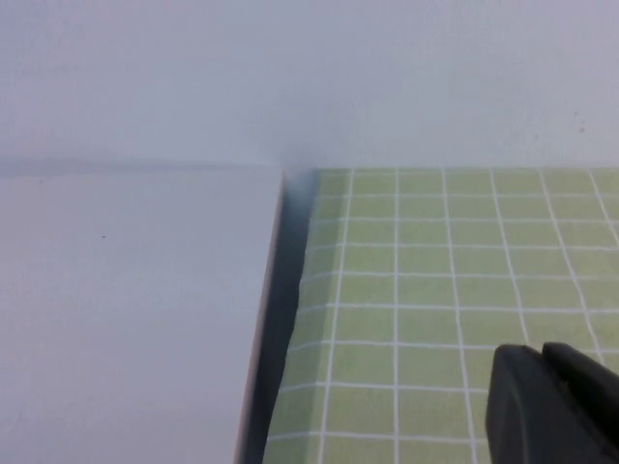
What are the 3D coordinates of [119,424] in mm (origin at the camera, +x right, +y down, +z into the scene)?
(-137, 135, 430)

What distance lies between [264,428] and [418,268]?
20.0 cm

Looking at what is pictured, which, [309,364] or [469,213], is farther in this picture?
[469,213]

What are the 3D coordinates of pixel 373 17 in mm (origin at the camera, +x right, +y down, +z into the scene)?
(65, -216, 571)

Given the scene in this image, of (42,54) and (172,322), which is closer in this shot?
(172,322)

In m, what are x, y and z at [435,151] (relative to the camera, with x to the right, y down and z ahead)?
(0.146, -0.101, 0.661)

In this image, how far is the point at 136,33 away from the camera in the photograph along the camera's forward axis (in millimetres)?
606

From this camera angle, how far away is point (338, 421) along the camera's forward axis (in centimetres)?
41.7

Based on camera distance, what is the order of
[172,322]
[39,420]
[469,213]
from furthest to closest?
[469,213], [172,322], [39,420]

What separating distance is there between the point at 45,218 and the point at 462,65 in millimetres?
474

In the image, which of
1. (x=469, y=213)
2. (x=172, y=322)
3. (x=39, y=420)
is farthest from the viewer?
(x=469, y=213)

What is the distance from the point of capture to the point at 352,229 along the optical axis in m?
0.595

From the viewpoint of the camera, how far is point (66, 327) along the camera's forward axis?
51.3 cm

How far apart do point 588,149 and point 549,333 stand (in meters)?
0.269

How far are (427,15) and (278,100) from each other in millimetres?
175

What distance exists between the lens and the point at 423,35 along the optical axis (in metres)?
0.577

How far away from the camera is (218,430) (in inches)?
16.58

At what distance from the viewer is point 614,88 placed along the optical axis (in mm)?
594

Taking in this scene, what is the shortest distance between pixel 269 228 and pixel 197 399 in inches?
8.48

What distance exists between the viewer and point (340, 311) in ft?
1.654

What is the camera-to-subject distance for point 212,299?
20.83 inches

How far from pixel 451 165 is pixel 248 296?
294 mm
